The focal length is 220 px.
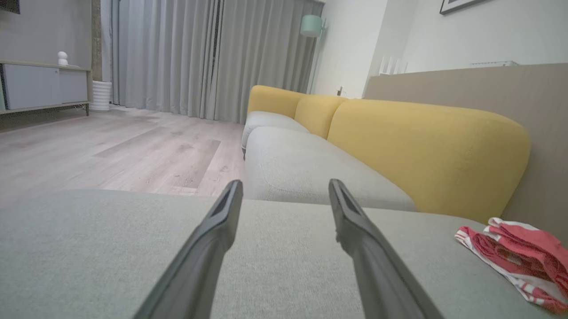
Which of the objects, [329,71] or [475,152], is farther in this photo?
[329,71]

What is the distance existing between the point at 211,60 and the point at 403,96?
9.398 ft

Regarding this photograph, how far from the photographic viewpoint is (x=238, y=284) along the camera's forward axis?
0.782ft

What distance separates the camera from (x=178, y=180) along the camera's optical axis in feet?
4.182

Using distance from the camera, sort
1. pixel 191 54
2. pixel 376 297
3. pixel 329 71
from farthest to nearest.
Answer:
pixel 191 54
pixel 329 71
pixel 376 297

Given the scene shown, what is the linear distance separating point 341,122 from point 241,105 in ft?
7.741

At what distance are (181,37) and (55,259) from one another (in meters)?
3.694

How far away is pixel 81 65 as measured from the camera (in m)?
2.380

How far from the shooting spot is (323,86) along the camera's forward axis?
2839 mm

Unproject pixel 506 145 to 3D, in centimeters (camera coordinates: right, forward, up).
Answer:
(70.2, 65.5, 7.5)

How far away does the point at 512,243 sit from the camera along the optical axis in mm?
329

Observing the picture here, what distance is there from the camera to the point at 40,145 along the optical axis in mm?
1332

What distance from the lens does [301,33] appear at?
9.969 feet

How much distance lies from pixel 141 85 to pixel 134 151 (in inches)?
85.82

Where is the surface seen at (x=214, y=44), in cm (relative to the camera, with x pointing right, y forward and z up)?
(-103.2, 318.1, 185.4)

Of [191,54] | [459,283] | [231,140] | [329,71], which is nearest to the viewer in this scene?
[459,283]

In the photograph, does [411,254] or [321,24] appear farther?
[321,24]

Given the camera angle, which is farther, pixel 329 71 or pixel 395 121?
pixel 329 71

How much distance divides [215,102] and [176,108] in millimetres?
605

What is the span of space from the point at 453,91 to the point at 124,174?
1.805m

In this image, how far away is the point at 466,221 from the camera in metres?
0.577

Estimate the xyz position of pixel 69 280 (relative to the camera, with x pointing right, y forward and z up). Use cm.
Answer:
(-21.5, 20.6, -11.2)

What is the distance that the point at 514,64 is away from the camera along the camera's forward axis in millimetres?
869
